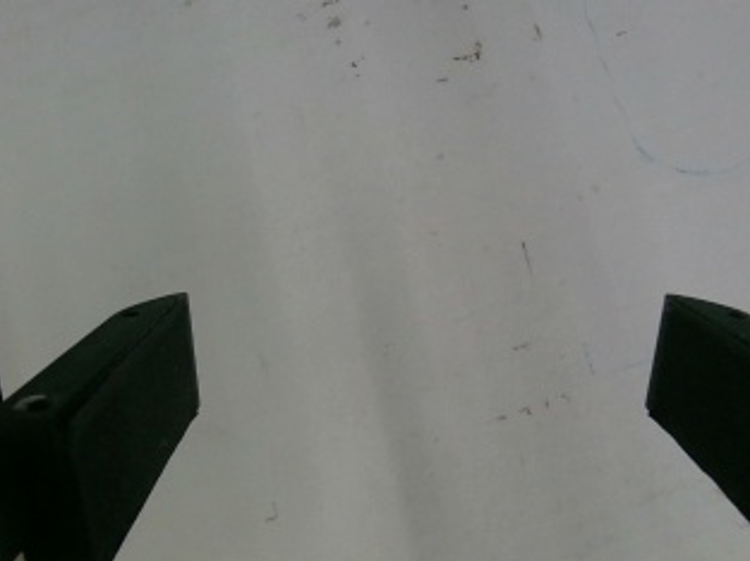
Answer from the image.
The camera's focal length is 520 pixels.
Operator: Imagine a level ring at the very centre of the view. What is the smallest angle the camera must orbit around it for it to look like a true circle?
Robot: Approx. 7 deg
